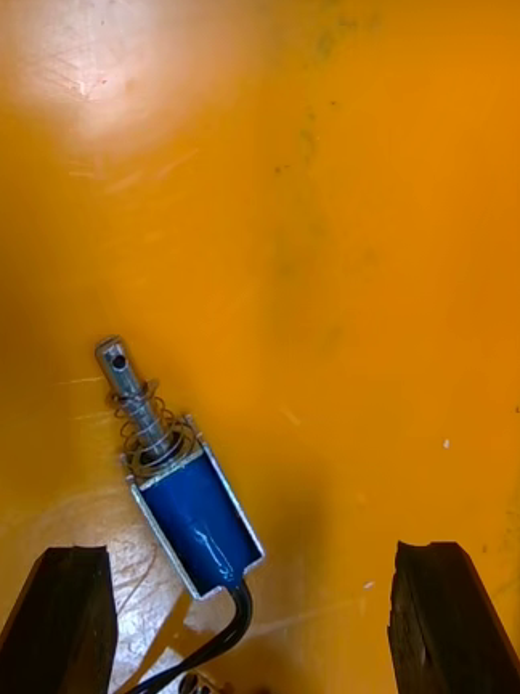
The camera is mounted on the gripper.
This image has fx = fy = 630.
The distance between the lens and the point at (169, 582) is 136 millimeters.
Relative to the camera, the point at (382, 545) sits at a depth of 153 millimeters.
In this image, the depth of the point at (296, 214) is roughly 118 millimeters.
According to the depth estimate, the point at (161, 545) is 132 millimeters from the camera.
